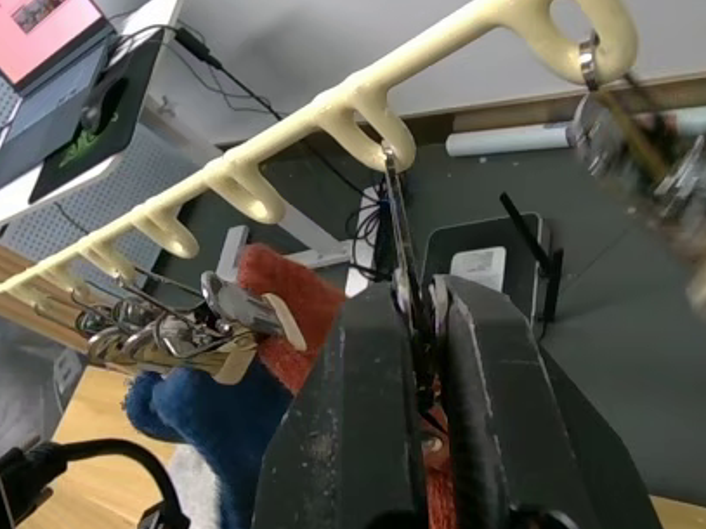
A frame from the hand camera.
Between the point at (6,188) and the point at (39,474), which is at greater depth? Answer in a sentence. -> The point at (6,188) is the farther one.
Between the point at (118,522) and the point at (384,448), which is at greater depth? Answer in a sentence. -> The point at (118,522) is the farther one.
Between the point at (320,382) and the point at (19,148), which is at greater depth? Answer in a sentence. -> The point at (19,148) is the farther one.
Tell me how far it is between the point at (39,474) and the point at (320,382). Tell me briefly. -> About 143 millimetres apart.
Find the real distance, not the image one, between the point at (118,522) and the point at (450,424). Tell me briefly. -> About 507 millimetres, straight-line.
